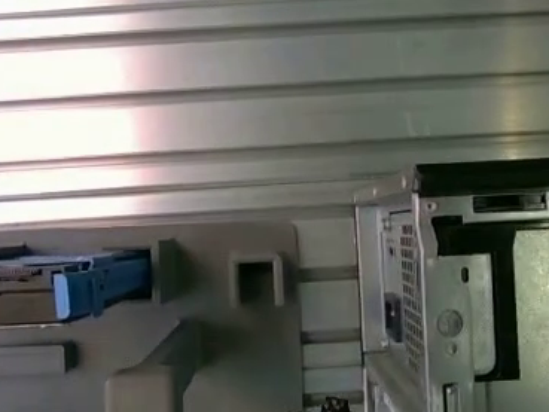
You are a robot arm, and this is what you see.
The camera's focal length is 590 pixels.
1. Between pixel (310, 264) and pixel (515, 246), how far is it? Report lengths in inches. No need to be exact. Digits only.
7
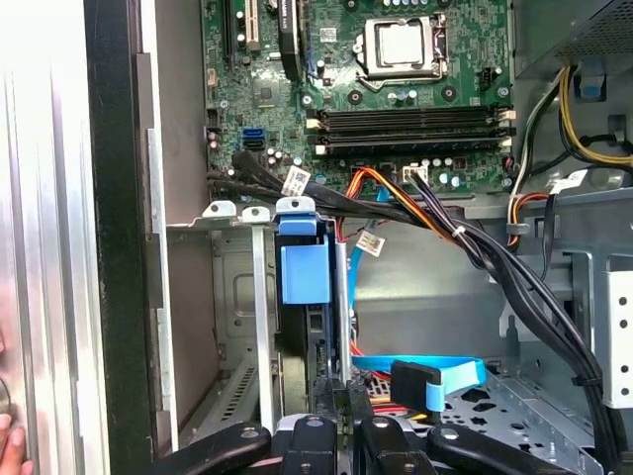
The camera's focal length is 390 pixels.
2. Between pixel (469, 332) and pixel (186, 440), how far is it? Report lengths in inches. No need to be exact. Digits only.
9
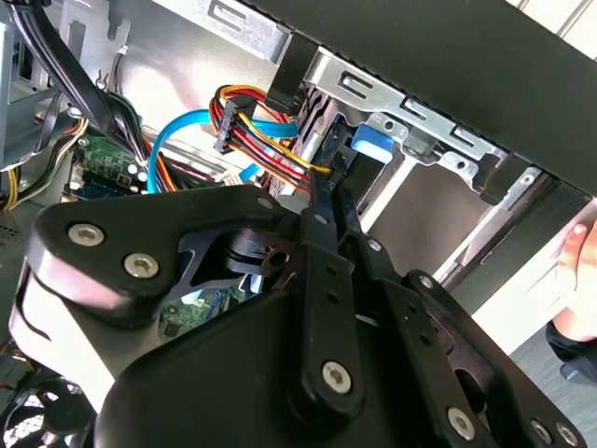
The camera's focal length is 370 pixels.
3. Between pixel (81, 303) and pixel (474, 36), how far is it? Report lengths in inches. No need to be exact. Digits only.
5
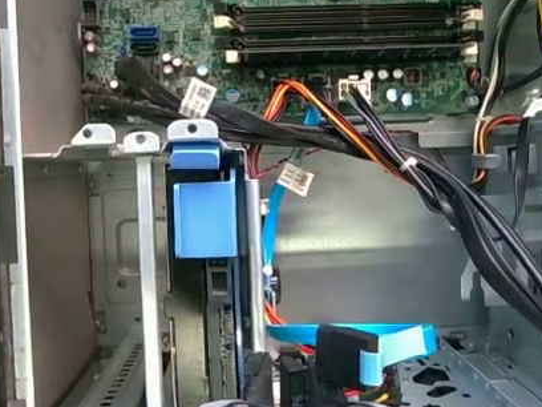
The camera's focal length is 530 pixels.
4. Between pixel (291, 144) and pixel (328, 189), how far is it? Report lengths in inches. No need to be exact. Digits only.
3
